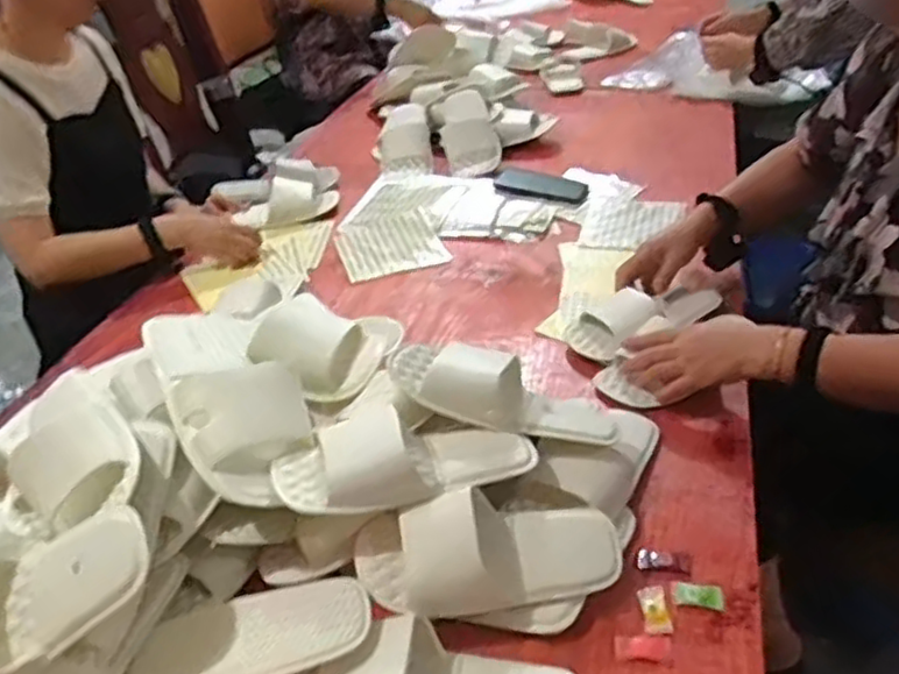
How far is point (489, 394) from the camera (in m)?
0.733
